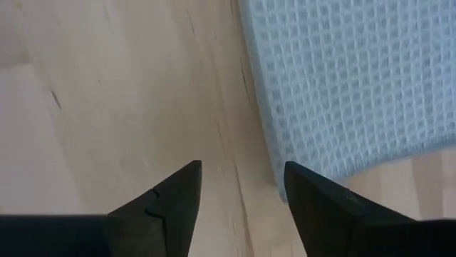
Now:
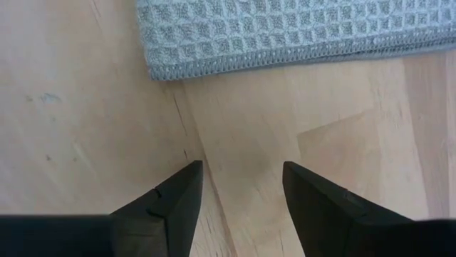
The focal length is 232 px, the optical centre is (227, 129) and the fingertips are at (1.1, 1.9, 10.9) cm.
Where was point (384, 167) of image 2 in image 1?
[384, 196]
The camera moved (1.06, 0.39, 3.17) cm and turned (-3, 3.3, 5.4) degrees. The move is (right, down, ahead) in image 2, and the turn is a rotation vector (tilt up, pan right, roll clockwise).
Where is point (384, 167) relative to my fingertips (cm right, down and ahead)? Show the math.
Same point in image 1: (384, 196)
Lens distortion: small
Without the rotation = (384, 196) rotated by (3, -3.3, -5.4) degrees = (368, 167)
Disparity in x = 368 - 384 = -16 px
Pixels from centre = 368 - 227 = 141 px
Depth = (focal length * move right - pixels from centre * move ahead) / disparity = (232 * 1.06 - 141 * 3.17) / (-16) = (245.92 - 446.97) / (-16) = -201.05 / (-16) = 12.6 cm
Right of the camera = (x - centre x) * depth / focal length = (384 - 227) * 12.6 / 232 = 8.5 cm
Down from the camera = (y - centre y) * depth / focal length = (167 - 129) * 12.6 / 232 = 2.1 cm
From the fingertips = (right, down, depth) - fingertips = (8.5, 2.1, 12.6) - (1.1, 1.9, 10.9) = (7.4, 0.2, 1.7) cm
Between the fingers? no
